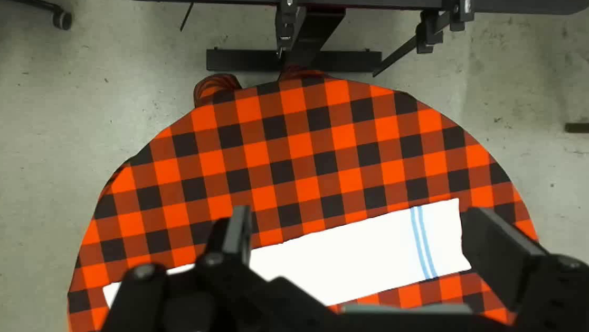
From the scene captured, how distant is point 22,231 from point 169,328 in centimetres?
168.6

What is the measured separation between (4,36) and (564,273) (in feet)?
5.789

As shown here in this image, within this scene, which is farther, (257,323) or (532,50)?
(532,50)

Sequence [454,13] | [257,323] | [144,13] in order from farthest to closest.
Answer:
[144,13]
[454,13]
[257,323]

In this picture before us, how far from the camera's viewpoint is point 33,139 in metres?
1.418

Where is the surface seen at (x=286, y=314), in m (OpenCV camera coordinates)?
(-0.002, 0.034, 0.087)

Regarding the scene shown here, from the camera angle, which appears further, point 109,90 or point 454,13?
point 109,90

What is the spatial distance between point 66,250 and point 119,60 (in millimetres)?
759

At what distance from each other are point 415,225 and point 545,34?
1280 mm

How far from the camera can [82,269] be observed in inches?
27.78

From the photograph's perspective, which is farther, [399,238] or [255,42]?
[255,42]

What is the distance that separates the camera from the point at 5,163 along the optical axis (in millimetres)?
1416

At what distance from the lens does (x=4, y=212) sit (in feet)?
4.700

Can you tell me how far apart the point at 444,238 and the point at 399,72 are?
93.8cm

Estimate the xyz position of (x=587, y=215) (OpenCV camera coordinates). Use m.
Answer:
(1.211, 0.208, 1.638)

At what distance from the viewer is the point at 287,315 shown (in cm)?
8.6

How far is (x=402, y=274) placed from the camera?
2.435 ft

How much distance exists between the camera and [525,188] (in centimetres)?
160.8

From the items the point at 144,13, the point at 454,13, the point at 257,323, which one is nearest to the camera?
the point at 257,323

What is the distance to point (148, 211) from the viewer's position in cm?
71.1

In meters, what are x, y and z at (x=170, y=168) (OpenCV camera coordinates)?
(-0.229, 0.005, 0.710)

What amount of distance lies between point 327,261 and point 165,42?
109.6 centimetres

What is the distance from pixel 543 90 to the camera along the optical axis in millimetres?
1583
